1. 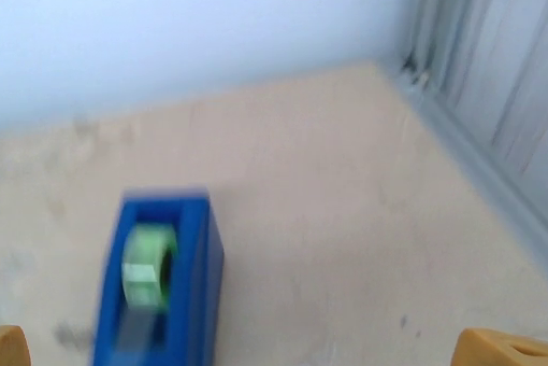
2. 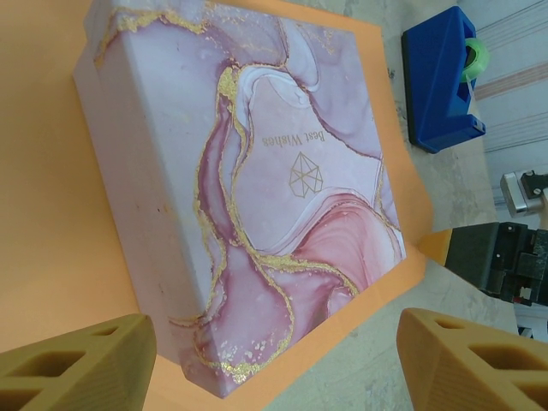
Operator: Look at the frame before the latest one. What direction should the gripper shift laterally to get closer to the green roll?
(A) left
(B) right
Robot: (A) left
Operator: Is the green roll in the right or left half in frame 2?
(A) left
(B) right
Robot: (B) right
